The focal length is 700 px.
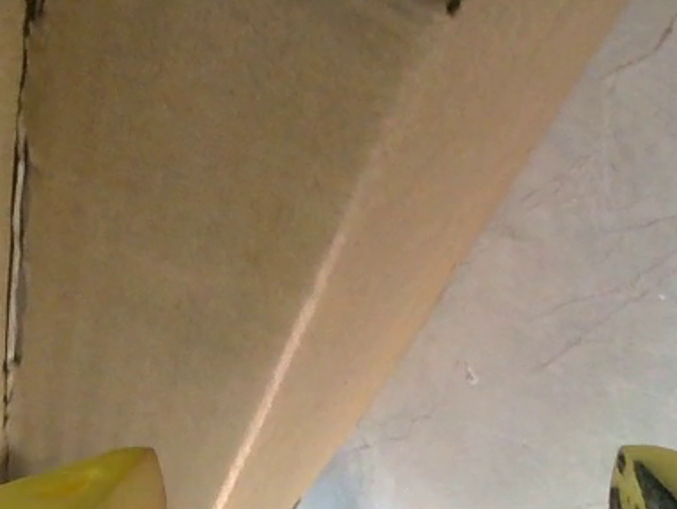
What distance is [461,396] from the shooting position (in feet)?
1.006

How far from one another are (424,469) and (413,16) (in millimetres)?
309

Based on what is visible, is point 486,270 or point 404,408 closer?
point 486,270

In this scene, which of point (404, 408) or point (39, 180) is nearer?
point (39, 180)

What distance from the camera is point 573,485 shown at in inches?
11.33

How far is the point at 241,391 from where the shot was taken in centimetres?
10.5

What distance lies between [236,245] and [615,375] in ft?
0.677

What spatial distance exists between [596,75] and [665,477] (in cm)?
16.3

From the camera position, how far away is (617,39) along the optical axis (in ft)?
0.672

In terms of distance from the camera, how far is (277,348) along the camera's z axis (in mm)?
96

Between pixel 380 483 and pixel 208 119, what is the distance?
1.053 ft

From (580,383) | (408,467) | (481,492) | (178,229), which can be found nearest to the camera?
(178,229)

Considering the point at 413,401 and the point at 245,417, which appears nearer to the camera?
the point at 245,417

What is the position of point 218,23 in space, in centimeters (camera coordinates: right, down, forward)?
(-1.2, -2.3, 7.0)

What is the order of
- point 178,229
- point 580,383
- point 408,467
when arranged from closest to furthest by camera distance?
point 178,229 < point 580,383 < point 408,467

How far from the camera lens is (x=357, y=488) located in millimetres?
382

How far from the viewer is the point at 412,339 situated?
1.005 ft

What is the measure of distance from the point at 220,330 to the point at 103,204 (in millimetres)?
23

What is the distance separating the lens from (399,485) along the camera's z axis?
1.174ft

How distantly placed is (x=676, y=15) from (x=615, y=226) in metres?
0.071

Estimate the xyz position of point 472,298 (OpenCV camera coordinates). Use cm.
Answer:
(5.4, 1.8, 28.0)

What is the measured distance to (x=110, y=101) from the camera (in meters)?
0.083

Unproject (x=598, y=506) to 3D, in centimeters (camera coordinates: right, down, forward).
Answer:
(10.7, 10.3, 28.4)
